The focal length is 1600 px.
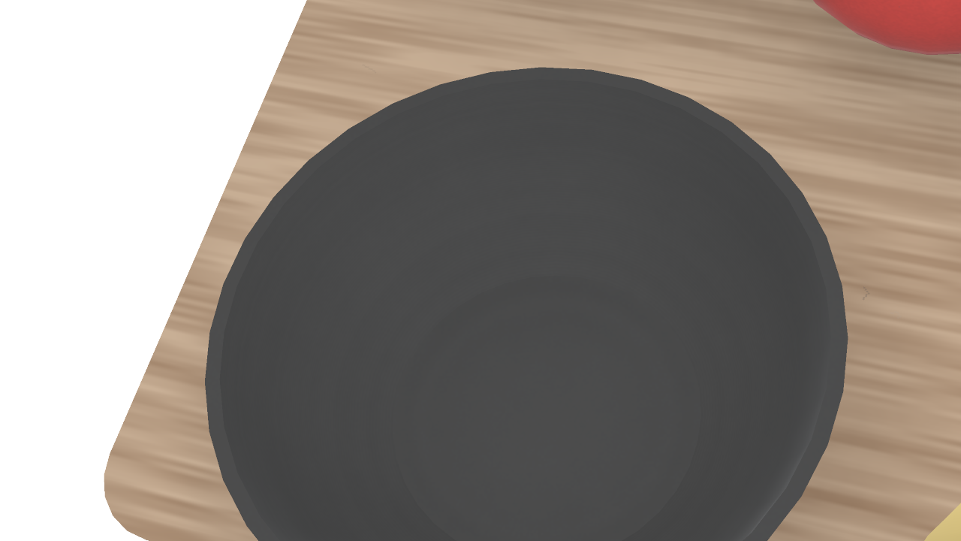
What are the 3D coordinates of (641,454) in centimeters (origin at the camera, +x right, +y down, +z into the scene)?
(3.3, 3.8, 32.9)

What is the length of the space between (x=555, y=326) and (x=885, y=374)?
0.229 ft

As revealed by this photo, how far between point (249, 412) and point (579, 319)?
2.96 inches

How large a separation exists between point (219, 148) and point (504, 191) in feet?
3.347

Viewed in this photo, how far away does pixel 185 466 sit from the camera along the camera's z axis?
13.81 inches

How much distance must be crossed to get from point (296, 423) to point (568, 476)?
2.23 inches

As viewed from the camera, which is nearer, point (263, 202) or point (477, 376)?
point (477, 376)

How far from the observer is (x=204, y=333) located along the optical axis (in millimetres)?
366

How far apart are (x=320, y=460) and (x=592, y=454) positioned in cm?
5.6

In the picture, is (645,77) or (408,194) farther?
(645,77)

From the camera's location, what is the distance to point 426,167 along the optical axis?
0.343 metres

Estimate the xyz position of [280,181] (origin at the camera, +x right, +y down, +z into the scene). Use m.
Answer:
(-0.048, -0.021, 0.382)

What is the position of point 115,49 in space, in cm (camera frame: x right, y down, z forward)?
(-32.1, -19.5, 141.1)

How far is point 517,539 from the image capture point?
32.5cm

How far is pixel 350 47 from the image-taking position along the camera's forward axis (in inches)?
15.64

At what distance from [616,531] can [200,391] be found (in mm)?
101

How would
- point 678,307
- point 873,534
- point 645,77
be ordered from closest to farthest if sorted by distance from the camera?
point 873,534 < point 678,307 < point 645,77

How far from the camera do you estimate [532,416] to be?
0.337 m

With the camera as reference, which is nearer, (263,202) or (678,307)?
(678,307)

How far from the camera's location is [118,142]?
1.362 metres

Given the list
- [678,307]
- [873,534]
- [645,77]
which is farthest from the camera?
[645,77]

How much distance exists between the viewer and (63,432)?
1.239 metres

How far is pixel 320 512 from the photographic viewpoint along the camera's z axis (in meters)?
0.316
